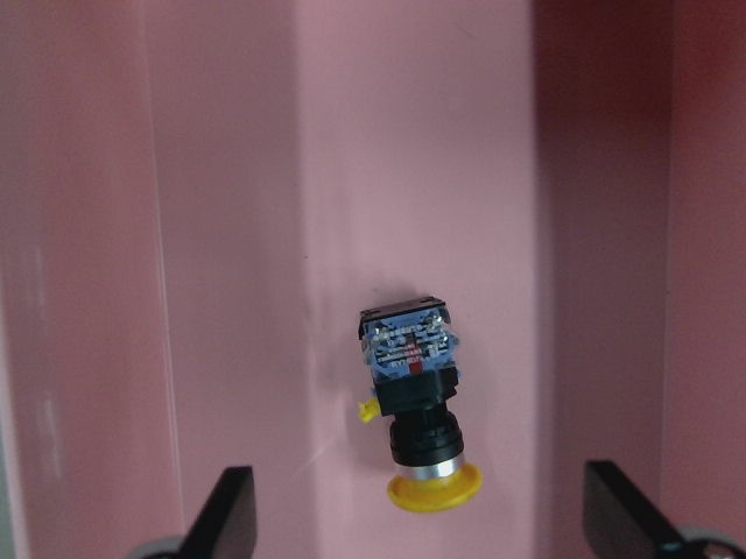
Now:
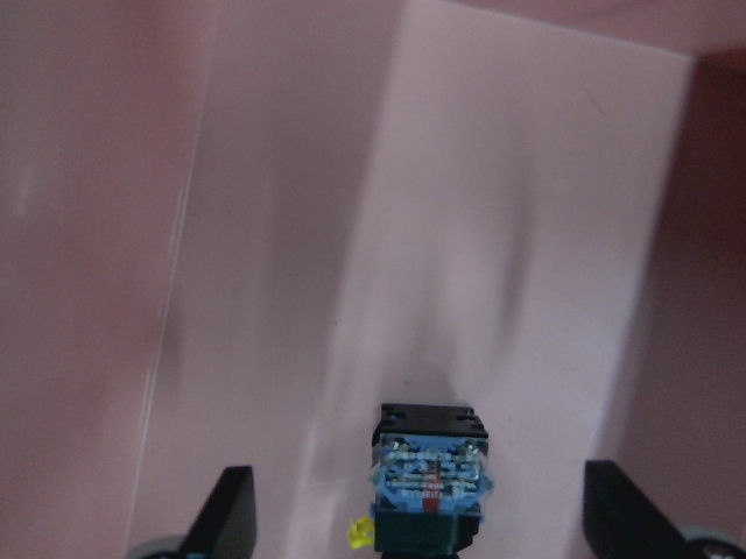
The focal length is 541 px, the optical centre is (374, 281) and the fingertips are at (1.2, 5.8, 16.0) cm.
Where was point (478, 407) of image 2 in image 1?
[436, 294]
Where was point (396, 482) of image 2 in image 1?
[385, 357]
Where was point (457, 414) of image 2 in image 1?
[420, 300]
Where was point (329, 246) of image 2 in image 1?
[285, 195]
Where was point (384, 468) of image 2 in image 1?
[372, 350]
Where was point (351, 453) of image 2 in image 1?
[346, 358]
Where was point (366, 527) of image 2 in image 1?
[372, 405]
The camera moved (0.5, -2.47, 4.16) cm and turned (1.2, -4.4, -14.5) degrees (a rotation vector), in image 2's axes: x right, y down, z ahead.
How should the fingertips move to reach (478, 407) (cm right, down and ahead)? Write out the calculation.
Same point in image 1: (436, 294)
Lens distortion: small
With the camera's turn undone = (436, 294) rotated by (-1.2, 4.4, 14.5) degrees = (471, 326)
Parallax in y = 326 - 407 = -81 px
Pixels from centre = 326 - 281 = 45 px
Depth = (focal length · move down - pixels from centre · move ahead) / parallax = (541 · (-2.47) - 45 · 4.16) / (-81) = (-1336.27 - 187.2) / (-81) = -1523.47 / (-81) = 18.8 cm
Right of the camera = (x - centre x) · depth / focal length = (478 - 374) · 18.8 / 541 = 3.6 cm
Down from the camera = (y - centre y) · depth / focal length = (407 - 281) · 18.8 / 541 = 4.4 cm
From the fingertips = (right, down, depth) - fingertips = (3.6, 4.4, 18.8) - (1.2, 5.8, 16.0) = (2.4, -1.4, 2.8) cm
Would closing now pinch that exact spot? no
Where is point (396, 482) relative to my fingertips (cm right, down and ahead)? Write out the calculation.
Same point in image 1: (385, 357)
Lens distortion: small
With the camera's turn undone = (385, 357) rotated by (-1.2, 4.4, 14.5) degrees = (405, 374)
Parallax in y = 374 - 482 = -108 px
Pixels from centre = 374 - 281 = 93 px
Depth = (focal length · move down - pixels from centre · move ahead) / parallax = (541 · (-2.47) - 93 · 4.16) / (-108) = (-1336.27 - 386.88) / (-108) = -1723.15 / (-108) = 16.0 cm
Right of the camera = (x - centre x) · depth / focal length = (396 - 374) · 16.0 / 541 = 0.7 cm
Down from the camera = (y - centre y) · depth / focal length = (482 - 281) · 16.0 / 541 = 5.9 cm
From the fingertips = (right, down, depth) - fingertips = (0.7, 5.9, 16.0) - (1.2, 5.8, 16.0) = (-0.5, 0.1, 0.0) cm
Would closing now pinch that exact spot? yes
